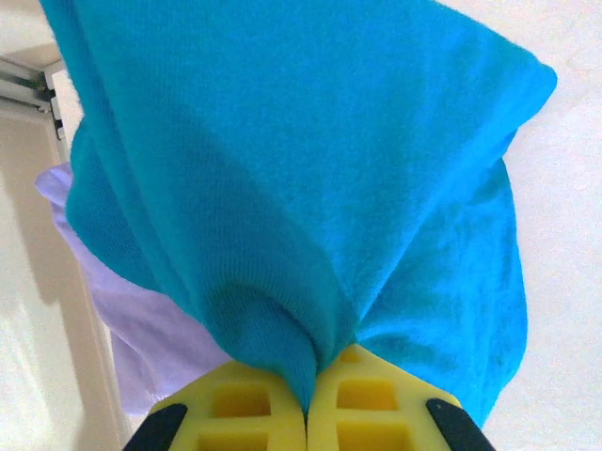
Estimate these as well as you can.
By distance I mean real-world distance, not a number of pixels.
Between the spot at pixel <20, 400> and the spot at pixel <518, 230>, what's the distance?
40.0 cm
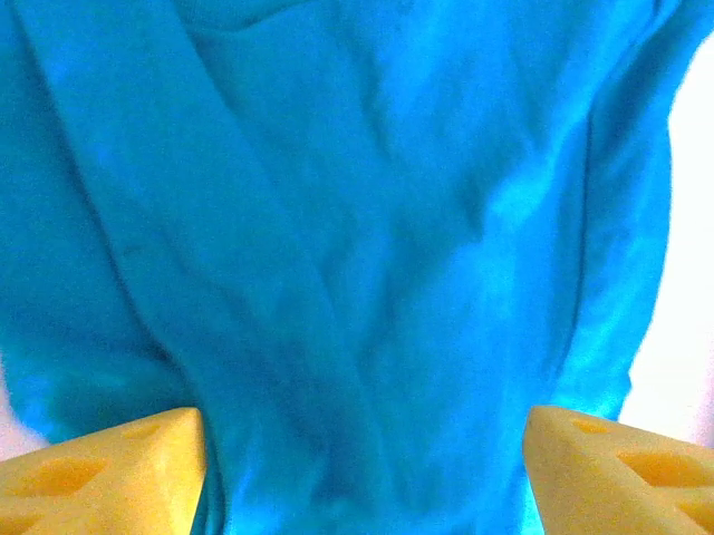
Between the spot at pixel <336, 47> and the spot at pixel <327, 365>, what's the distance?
8.2 cm
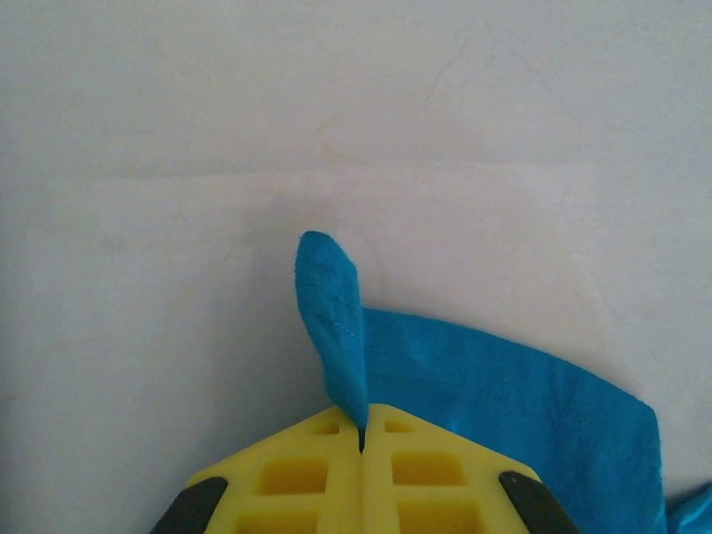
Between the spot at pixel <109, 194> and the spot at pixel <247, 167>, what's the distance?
4.1 cm
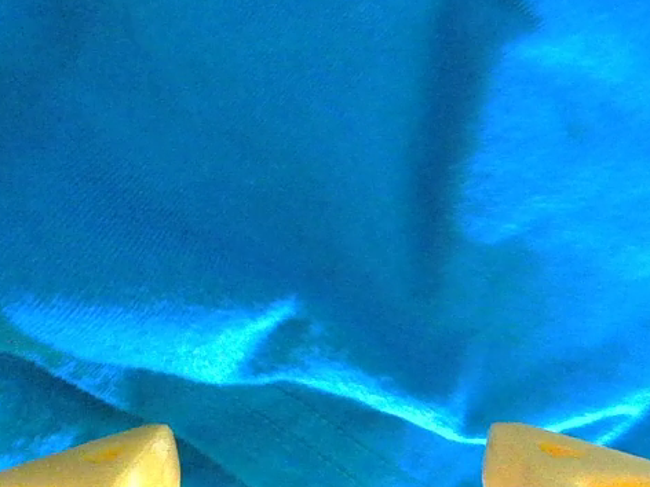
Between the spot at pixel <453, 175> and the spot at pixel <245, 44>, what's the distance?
4.4 cm
